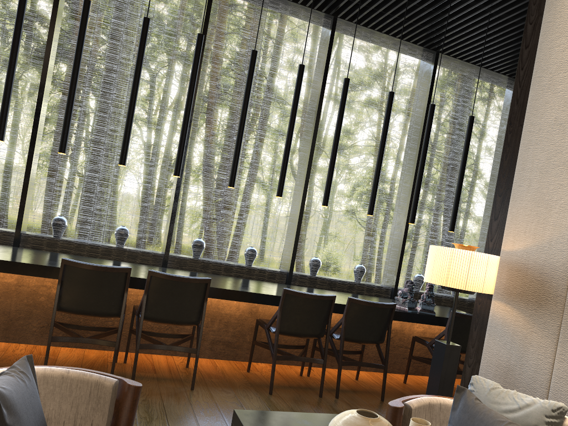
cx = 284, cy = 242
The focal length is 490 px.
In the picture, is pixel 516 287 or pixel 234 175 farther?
pixel 234 175

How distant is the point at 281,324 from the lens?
3919mm

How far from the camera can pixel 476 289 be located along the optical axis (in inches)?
101

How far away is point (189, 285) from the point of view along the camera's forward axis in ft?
11.8

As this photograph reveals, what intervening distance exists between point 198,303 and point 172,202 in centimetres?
214

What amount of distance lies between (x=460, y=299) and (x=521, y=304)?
4.44m

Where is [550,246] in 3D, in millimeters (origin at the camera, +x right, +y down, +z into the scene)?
(1376, 23, 2535)

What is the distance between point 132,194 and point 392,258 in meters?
3.44

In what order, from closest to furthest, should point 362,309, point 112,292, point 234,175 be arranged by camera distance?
point 112,292, point 362,309, point 234,175

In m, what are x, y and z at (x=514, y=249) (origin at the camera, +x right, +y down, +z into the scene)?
(1.29, 0.04, 2.76)

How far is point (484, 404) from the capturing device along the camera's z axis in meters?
2.18

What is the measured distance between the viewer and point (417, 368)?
17.2 feet

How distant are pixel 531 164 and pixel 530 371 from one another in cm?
113

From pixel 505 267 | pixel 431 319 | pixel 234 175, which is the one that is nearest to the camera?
pixel 505 267

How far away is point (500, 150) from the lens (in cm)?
694

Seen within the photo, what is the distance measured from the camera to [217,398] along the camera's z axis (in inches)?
138

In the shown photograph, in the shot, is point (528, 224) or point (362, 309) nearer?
point (528, 224)

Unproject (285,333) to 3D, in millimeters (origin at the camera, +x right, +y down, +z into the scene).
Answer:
(11, 737, 3952)

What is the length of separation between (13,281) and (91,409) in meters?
2.50

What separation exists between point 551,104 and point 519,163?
1.15 feet

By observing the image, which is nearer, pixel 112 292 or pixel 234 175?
pixel 112 292

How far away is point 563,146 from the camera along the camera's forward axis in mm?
2559

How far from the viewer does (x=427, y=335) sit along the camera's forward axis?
525cm
